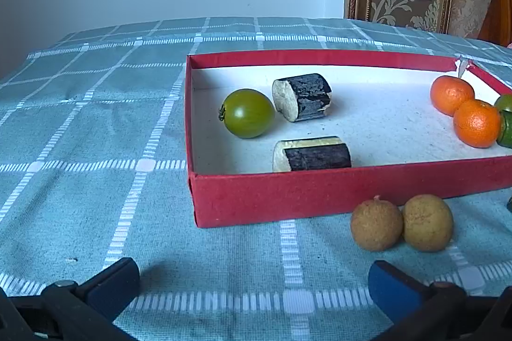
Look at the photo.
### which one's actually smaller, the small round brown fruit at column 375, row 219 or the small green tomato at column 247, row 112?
The small round brown fruit.

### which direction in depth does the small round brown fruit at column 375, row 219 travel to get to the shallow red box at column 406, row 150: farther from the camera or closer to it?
Farther.

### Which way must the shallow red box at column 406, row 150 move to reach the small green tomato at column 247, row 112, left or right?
Left.

